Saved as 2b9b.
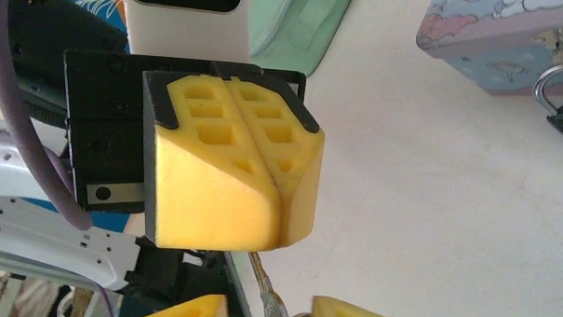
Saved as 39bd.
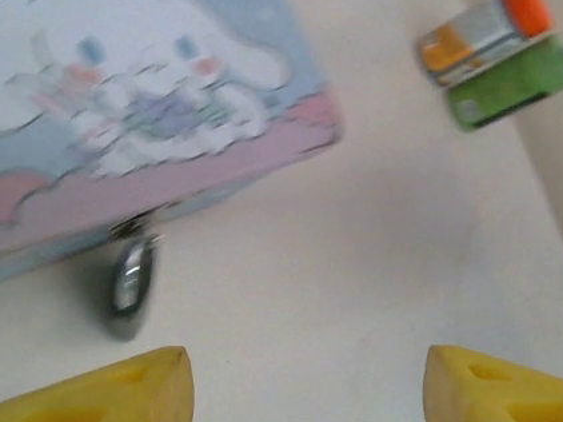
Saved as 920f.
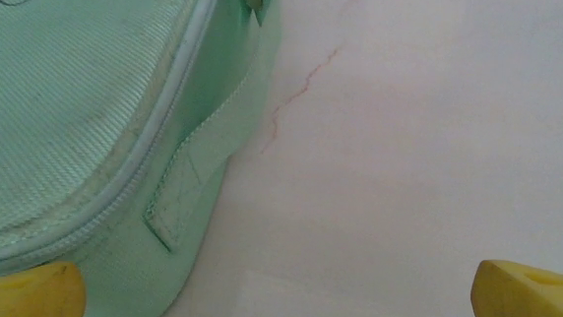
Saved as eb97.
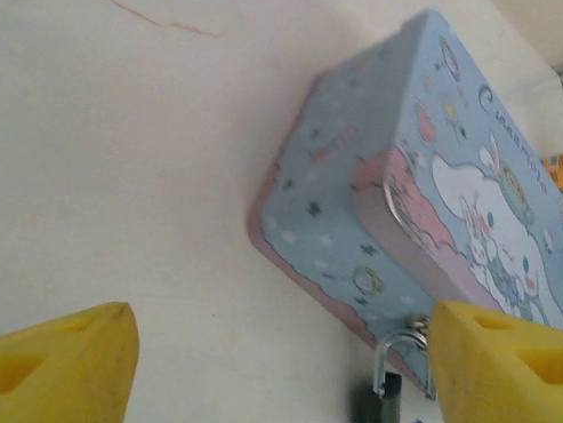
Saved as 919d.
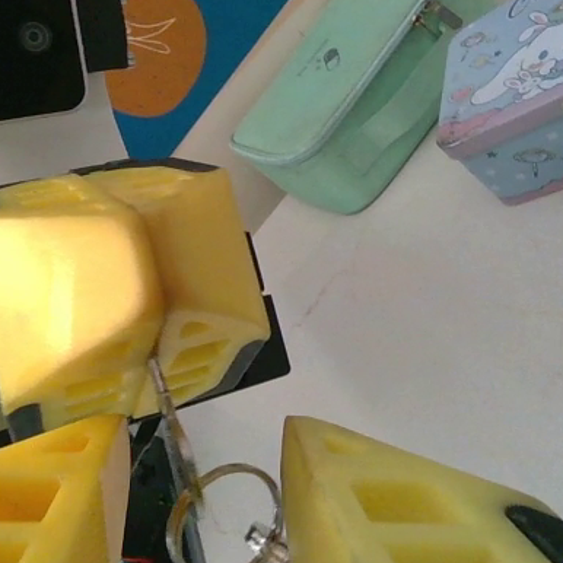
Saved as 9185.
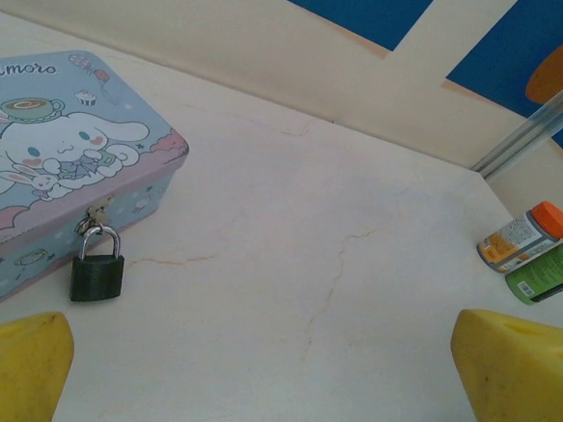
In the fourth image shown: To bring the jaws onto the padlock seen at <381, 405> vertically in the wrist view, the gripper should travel 11.3 centimetres down.
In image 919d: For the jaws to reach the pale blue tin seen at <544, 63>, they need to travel 20.9 centimetres to the right, 1.1 centimetres up and 29.3 centimetres forward.
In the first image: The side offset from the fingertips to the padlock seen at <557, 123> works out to 15.4 centimetres to the right.
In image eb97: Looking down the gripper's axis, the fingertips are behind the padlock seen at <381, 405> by 6.2 centimetres.
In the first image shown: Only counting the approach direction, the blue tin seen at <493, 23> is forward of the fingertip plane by 14.3 centimetres.
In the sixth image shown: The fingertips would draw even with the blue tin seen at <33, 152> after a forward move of 14.1 centimetres.
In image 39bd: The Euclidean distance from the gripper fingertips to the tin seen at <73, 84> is 9.4 centimetres.
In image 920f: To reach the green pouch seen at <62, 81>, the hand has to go left.
